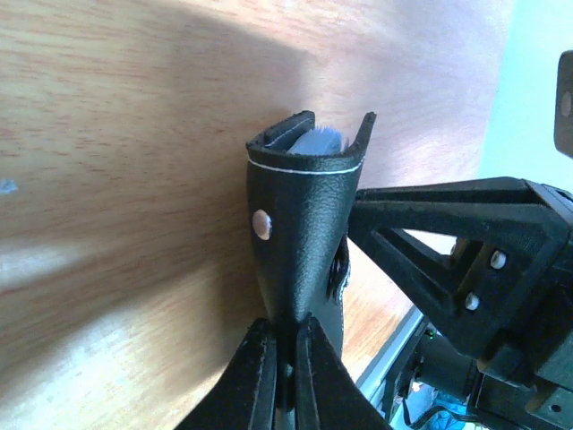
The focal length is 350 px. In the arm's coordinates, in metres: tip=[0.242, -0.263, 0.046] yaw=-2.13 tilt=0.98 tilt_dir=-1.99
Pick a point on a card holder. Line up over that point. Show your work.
Card holder: pixel (300, 215)
Going straight down, the gripper lands at: (192, 293)
Error right in the image ~ -0.003 m
Error up in the image ~ 0.037 m
Image right, in the arm's axes = (cos(yaw), sin(yaw)) = (cos(-2.13), sin(-2.13)) = (-0.531, -0.848)
Image up, in the arm's axes = (-sin(yaw), cos(yaw)) = (0.848, -0.531)
Move = error right * image right + error up * image up = -0.003 * (-0.531, -0.848) + 0.037 * (0.848, -0.531) = (0.033, -0.017) m
Target = tip + move = (0.242, -0.263) + (0.033, -0.017) = (0.275, -0.280) m
Length of the move = sqrt(0.033**2 + (-0.017)**2) = 0.037 m
Lined up before moving (within 0.02 m)? 0.037 >= 0.02, so no
